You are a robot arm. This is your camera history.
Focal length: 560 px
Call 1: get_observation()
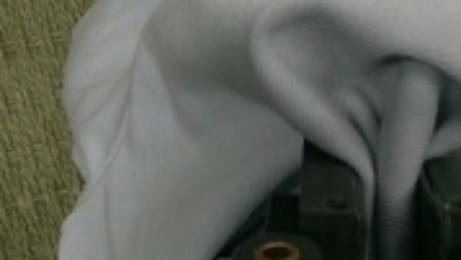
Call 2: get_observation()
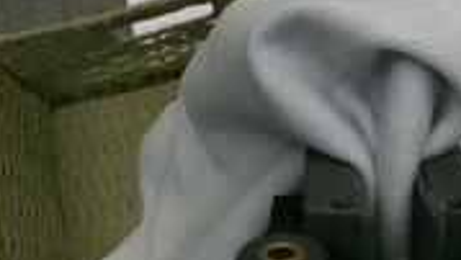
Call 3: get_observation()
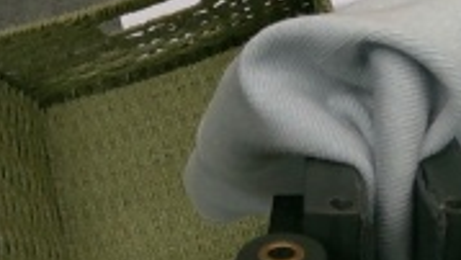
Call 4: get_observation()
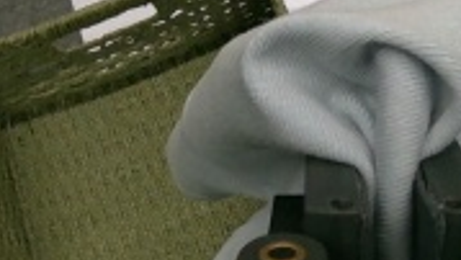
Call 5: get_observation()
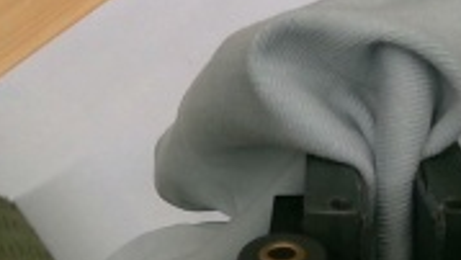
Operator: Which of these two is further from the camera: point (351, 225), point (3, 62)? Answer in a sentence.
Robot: Measured from the camera, the farther of point (351, 225) and point (3, 62) is point (3, 62).
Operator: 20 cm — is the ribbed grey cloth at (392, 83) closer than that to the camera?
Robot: Yes.
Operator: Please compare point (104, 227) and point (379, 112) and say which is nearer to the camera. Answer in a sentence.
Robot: The nearer to the camera, of point (104, 227) and point (379, 112), is point (379, 112).
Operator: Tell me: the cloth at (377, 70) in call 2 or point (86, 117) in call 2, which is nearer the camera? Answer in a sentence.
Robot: Between the cloth at (377, 70) in call 2 and point (86, 117) in call 2, the one that comes first in depth is the cloth at (377, 70) in call 2.
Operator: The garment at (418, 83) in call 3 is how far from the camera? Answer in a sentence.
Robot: From where the picture was taken, the garment at (418, 83) in call 3 is about 8.7 cm away.
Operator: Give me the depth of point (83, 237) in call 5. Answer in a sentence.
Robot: The image puts point (83, 237) in call 5 at a depth of 46.5 cm.
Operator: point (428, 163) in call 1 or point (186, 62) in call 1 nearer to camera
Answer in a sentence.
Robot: Of point (428, 163) in call 1 and point (186, 62) in call 1, the camera is closer to point (428, 163) in call 1.
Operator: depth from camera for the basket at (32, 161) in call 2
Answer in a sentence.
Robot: Measured from the camera, the basket at (32, 161) in call 2 is 45.8 cm away.
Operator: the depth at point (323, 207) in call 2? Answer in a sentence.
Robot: The camera's distance to point (323, 207) in call 2 comes out to 7.9 cm.
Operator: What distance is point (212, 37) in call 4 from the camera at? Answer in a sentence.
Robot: The depth of point (212, 37) in call 4 is 46.6 cm.
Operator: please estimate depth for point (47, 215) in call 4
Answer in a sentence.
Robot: From the lens, point (47, 215) in call 4 is about 48.0 cm away.
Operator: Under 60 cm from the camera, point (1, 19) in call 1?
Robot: Yes.
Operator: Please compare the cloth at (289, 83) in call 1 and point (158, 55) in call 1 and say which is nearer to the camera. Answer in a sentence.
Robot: Comparing how far the cloth at (289, 83) in call 1 and point (158, 55) in call 1 are from the camera, the nearer is the cloth at (289, 83) in call 1.
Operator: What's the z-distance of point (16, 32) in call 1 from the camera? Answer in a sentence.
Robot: From the look of it, point (16, 32) in call 1 is 28.9 cm from the camera.
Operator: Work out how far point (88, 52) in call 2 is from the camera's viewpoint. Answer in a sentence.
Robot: Point (88, 52) in call 2 is at a depth of 45.6 cm.
